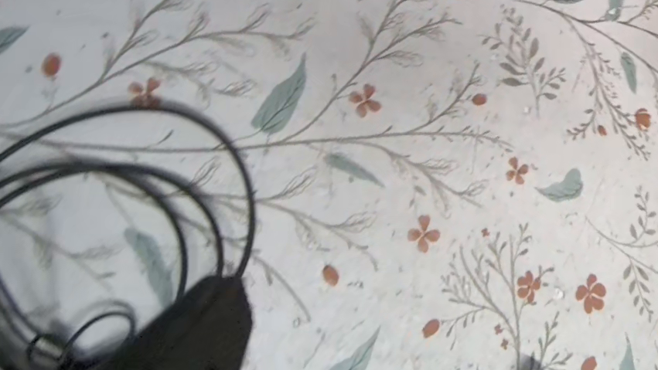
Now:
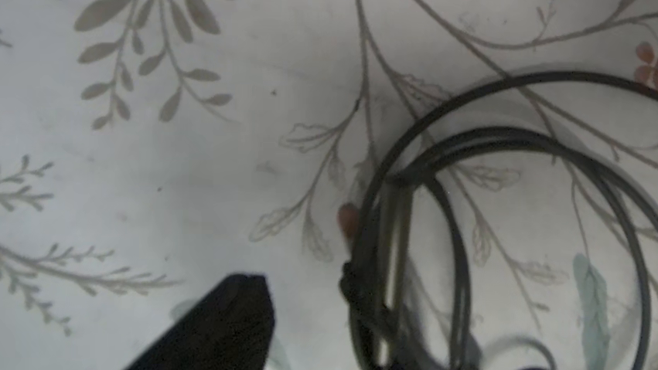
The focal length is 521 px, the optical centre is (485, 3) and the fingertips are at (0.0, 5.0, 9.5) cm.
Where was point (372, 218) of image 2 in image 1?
out of view
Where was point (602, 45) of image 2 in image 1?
[101, 94]
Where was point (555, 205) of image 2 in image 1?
[96, 204]
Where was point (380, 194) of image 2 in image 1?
out of view
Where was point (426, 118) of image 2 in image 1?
out of view
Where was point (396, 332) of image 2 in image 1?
out of view
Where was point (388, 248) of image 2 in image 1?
out of view
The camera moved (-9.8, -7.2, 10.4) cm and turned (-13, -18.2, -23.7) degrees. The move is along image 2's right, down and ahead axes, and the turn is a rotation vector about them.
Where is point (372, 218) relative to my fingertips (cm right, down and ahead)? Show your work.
Match in image 1: out of view, so can't triangulate
Depth ≈ 11.5 cm
Right of the camera ≈ -2.5 cm
Down from the camera ≈ 4.4 cm
Offset = (right, down, depth) - fingertips = (-2.5, 4.4, 11.5) - (0.0, 5.0, 9.5) = (-2.5, -0.6, 2.0) cm
Is that point where the fingertips would close? no
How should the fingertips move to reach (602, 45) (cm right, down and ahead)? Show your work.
Match in image 1: (101, 94)
Lens distortion: small
Without the rotation = (101, 94) rotated by (13, 18.2, 23.7) degrees = (326, -136)
Disparity in x = 326 - 602 = -276 px
Pixels from centre = 326 - 485 = -159 px
Depth = (focal length × move right - pixels from centre × move ahead) / disparity = (521 × (-9.8) - (-159) × 10.4) / (-276) = (-5105.8 - (-1653.6)) / (-276) = -3452.2 / (-276) = 12.5 cm
Right of the camera = (x - centre x) × depth / focal length = (602 - 485) × 12.5 / 521 = 2.8 cm
Down from the camera = (y - centre y) × depth / focal length = (45 - 3) × 12.5 / 521 = 1.0 cm
Offset = (right, down, depth) - fingertips = (2.8, 1.0, 12.5) - (0.0, 5.0, 9.5) = (2.8, -4.0, 3.0) cm
Is that point where the fingertips would close? no
